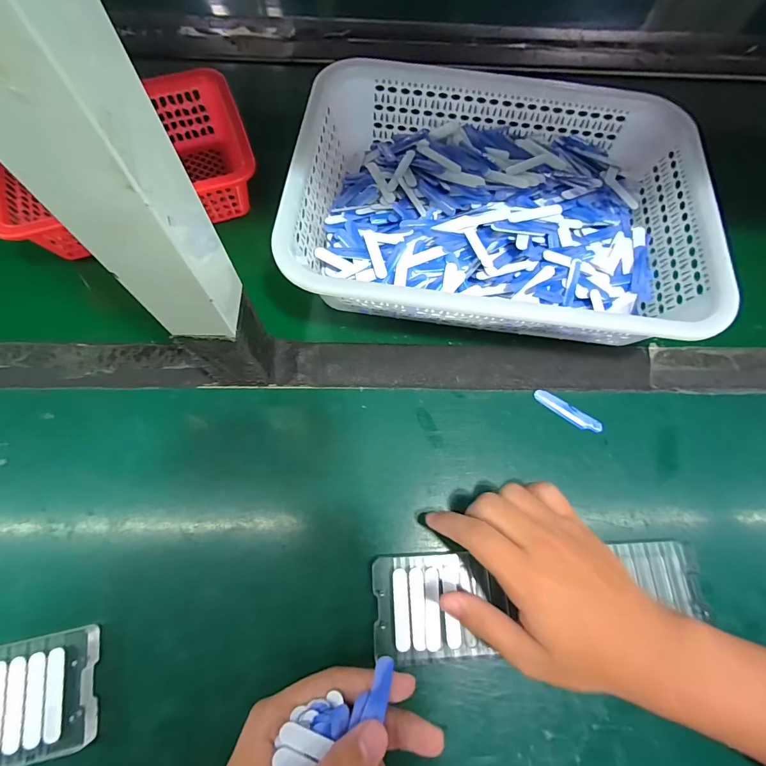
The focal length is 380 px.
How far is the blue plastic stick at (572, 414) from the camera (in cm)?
33.3
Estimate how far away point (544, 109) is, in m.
0.318
